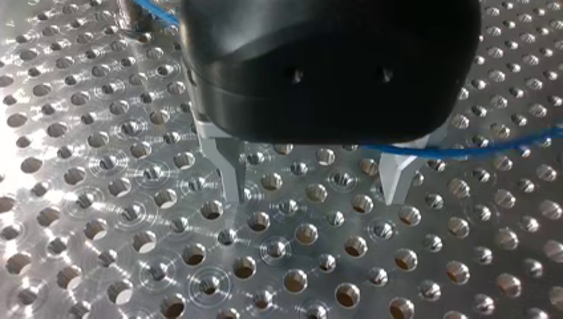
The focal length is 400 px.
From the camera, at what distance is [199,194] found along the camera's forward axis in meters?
0.170

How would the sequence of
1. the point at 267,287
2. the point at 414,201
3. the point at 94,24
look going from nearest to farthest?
the point at 267,287 < the point at 414,201 < the point at 94,24

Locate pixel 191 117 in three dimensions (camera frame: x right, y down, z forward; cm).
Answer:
(-4.5, -2.6, 19.3)

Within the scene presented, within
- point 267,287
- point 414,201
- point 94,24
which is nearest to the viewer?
point 267,287

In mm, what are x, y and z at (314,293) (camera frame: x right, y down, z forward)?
(10, 45, 150)

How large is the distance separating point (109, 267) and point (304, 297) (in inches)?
2.89

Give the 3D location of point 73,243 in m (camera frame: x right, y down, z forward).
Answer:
(-0.081, 0.028, 0.155)

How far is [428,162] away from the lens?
187 mm

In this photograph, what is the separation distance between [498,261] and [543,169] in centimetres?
5.7

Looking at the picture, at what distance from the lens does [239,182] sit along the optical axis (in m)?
0.160

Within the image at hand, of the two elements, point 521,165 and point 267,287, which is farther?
point 521,165

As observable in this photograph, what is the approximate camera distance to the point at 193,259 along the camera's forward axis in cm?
15.9

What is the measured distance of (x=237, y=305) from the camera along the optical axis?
0.480 feet

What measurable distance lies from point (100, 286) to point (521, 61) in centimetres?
24.0

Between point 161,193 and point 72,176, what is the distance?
0.039m

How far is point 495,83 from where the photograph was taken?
21.8 centimetres

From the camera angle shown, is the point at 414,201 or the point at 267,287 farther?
the point at 414,201

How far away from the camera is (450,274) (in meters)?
0.159

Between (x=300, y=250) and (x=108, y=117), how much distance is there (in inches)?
4.33

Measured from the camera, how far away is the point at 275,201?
0.170 m

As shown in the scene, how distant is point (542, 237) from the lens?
16.9cm

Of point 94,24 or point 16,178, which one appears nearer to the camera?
point 16,178

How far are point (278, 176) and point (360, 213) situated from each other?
39 millimetres
